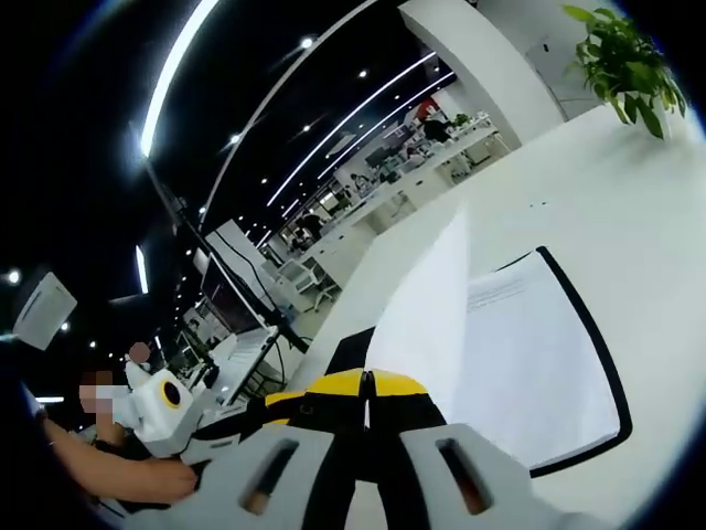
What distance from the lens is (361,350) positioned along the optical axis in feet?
1.518

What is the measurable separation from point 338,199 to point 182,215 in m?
5.670

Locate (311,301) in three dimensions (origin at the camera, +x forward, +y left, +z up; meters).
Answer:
(3.509, 0.776, -0.494)

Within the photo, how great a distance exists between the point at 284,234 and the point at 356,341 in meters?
5.509

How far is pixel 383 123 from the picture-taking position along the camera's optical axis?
17.812ft

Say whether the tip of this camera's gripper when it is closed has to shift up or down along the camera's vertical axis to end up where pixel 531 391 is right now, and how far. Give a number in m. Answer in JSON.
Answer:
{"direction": "down", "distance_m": 0.055}

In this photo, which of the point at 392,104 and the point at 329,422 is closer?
the point at 329,422

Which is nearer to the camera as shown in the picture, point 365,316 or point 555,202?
point 555,202

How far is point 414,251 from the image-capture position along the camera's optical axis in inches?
27.60

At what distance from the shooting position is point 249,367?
46.5 centimetres

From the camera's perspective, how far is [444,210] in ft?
2.644

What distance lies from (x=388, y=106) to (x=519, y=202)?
6410mm

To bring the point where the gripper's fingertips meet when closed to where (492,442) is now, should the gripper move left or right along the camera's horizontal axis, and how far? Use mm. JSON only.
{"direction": "right", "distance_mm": 116}

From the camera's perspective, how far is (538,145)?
611mm

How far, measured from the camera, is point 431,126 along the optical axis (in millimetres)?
3685

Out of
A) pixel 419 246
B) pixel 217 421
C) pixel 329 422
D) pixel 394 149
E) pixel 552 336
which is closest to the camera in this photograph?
pixel 329 422

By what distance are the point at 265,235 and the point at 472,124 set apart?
5.432 meters

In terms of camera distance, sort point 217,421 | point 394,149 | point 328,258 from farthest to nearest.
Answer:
1. point 394,149
2. point 328,258
3. point 217,421

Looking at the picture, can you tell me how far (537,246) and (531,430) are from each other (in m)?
0.297

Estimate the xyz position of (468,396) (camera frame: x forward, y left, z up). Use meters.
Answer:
(0.210, -0.117, -0.140)

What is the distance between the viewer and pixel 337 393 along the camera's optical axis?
0.267 ft

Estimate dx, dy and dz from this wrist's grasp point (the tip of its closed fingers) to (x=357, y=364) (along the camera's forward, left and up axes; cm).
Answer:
(30.3, 1.2, -12.4)

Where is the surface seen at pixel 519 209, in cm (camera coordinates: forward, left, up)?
(43.4, -36.0, 13.9)

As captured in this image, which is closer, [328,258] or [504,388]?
[504,388]

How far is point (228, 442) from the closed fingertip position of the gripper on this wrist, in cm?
14.3

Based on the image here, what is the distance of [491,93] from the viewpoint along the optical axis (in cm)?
165.7

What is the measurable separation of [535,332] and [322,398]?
24.9 cm
